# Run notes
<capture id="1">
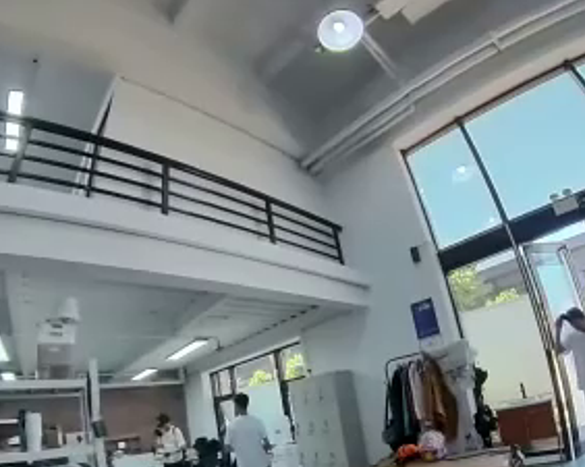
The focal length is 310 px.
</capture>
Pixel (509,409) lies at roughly 232 cm from the camera.
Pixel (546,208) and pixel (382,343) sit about 257 cm from each other.
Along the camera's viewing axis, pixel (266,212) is 379 cm out.
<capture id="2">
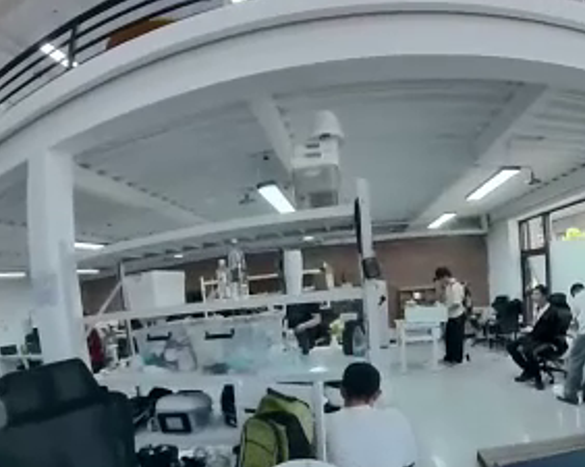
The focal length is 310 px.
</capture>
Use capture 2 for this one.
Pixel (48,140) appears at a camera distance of 196 cm.
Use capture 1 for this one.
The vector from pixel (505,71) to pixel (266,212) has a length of 347 cm.
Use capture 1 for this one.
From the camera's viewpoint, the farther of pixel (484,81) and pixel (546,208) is pixel (484,81).
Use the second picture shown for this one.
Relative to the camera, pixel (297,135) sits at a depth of 300 cm.
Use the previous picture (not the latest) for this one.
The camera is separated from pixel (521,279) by 307 cm.
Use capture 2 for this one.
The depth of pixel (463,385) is 338 cm.
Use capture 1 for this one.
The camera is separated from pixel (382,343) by 378 cm.
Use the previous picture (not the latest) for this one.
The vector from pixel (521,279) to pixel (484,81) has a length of 252 cm.
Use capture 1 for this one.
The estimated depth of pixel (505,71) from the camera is 351 cm.
